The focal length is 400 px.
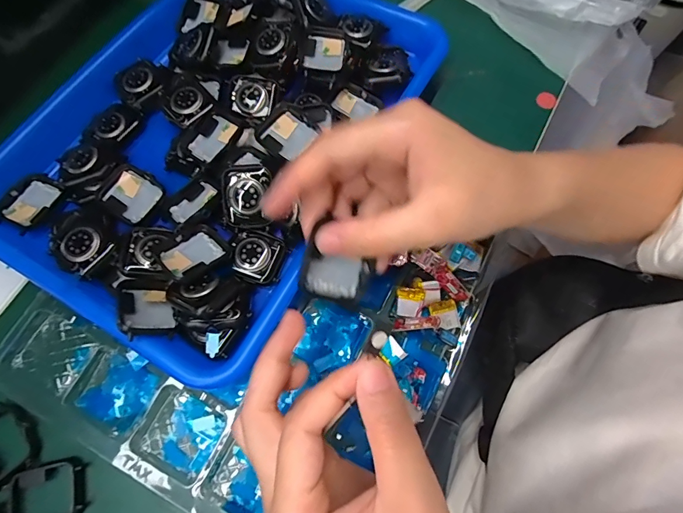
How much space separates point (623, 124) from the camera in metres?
0.700

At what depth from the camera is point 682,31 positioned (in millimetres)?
985

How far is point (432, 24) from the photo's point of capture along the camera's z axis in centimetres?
32.0

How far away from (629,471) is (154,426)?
0.276 m

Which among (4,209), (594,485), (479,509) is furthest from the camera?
(479,509)

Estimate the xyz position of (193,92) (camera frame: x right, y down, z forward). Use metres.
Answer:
(-0.114, -0.126, 0.306)

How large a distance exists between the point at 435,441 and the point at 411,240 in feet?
0.945

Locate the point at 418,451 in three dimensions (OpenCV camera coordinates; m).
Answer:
(0.029, 0.074, 0.153)

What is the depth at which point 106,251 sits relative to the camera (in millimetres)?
266

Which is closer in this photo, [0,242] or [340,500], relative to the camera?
[340,500]

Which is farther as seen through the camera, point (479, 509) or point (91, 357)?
point (479, 509)

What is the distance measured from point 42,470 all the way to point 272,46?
0.335m

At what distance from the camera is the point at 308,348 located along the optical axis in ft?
0.888

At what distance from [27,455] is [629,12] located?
1.776 feet

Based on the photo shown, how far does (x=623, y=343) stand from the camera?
0.259m

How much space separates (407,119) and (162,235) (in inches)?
7.24

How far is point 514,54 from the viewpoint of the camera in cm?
35.3

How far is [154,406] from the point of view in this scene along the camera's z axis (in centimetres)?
26.1

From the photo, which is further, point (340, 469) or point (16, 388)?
point (16, 388)

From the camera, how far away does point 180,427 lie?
259 millimetres

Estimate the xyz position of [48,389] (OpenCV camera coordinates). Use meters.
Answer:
(-0.195, 0.088, 0.265)

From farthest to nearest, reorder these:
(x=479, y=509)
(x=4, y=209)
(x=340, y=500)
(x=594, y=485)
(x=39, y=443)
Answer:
(x=479, y=509) → (x=4, y=209) → (x=39, y=443) → (x=594, y=485) → (x=340, y=500)

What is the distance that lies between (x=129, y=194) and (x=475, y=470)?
370 millimetres
